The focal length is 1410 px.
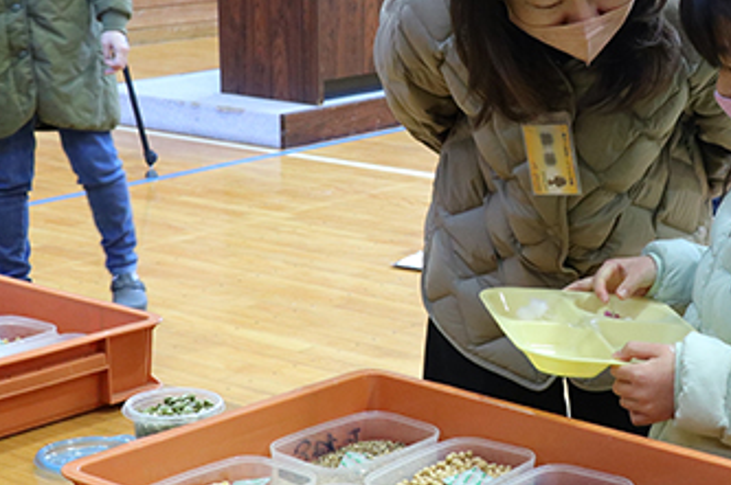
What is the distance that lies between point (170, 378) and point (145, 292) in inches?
31.0

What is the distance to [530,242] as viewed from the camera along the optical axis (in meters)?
1.87

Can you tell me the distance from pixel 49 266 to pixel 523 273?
3137 millimetres

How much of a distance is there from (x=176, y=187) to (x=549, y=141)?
4.43 meters

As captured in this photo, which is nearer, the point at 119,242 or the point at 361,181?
the point at 119,242

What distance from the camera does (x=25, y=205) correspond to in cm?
413

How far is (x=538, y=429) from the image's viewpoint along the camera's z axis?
1486 mm

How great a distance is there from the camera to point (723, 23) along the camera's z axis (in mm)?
1397

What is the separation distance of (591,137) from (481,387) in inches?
17.3

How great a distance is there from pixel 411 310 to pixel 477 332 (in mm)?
2374

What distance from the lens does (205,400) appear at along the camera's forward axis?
5.32ft

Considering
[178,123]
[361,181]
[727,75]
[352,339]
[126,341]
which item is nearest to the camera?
[727,75]

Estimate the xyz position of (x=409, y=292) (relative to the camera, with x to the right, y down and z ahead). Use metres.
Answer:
(0.14, 0.16, 4.51)

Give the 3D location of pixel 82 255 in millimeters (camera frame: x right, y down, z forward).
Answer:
(-964, 47, 4921)

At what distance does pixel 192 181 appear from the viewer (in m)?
6.16

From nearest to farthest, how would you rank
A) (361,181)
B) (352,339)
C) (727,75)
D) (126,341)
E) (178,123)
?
(727,75), (126,341), (352,339), (361,181), (178,123)

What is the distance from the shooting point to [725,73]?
1.45 meters

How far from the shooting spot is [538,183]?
1.77 m

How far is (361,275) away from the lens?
15.5 feet

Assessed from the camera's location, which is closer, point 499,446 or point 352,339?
point 499,446

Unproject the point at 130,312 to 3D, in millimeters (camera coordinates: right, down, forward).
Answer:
(-293, 89, 1798)

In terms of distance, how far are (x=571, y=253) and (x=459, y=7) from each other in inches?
16.0

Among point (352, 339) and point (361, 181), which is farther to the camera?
point (361, 181)
